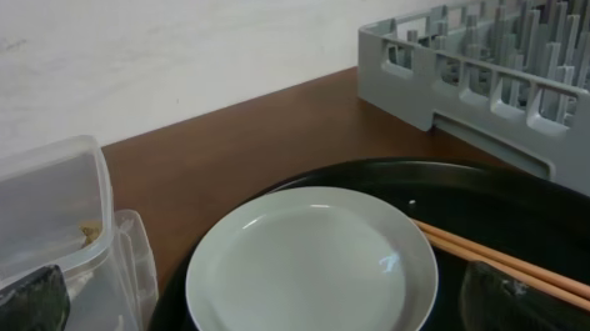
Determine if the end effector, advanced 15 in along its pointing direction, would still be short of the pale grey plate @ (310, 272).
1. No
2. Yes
1
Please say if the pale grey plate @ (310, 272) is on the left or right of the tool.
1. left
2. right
2
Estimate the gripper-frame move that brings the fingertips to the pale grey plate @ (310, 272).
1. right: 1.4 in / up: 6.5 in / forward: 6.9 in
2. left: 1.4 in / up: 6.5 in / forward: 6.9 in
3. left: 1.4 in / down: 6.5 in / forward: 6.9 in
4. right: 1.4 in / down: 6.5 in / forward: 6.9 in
4
